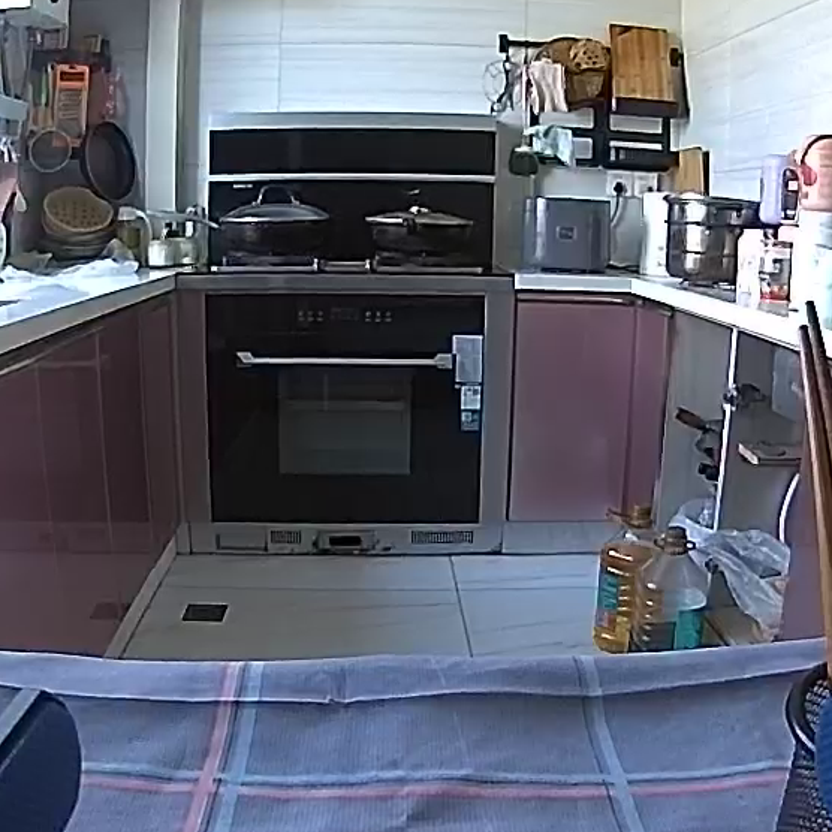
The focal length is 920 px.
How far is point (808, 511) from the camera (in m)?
1.48
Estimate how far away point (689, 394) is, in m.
2.08
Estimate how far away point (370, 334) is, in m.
2.39
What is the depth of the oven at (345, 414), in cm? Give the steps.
True span ≈ 74.8 cm
Edges: (345, 551), (347, 275)
Apparent span = √((347 - 345)² + (551 - 275)²) = 276 px
Depth = focal length × true span / apparent span = 920 × 74.8 / 276 = 249.3 cm
